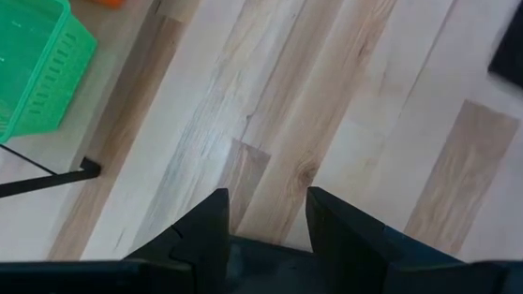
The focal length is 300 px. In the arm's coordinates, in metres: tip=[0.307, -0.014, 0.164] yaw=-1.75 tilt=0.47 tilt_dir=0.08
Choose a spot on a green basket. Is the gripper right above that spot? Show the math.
Green basket: pixel (16, 46)
Where the gripper would land: (275, 189)
Error right in the picture ≈ -0.243 m
Error up in the picture ≈ 0.137 m
Picture right, in the arm's axes = (cos(yaw), sin(yaw)) = (cos(-1.75), sin(-1.75)) = (-0.178, -0.984)
Picture up, in the arm's axes = (-sin(yaw), cos(yaw)) = (0.984, -0.178)
Move = error right · picture right + error up · picture up = -0.243 · (-0.178, -0.984) + 0.137 · (0.984, -0.178) = (0.178, 0.215) m
Goal = tip + move = (0.307, -0.014) + (0.178, 0.215) = (0.485, 0.201) m
Length of the move = √(0.178² + 0.215²) = 0.279 m
Lined up (within 0.02 m)? 0.279 ≥ 0.02, so no
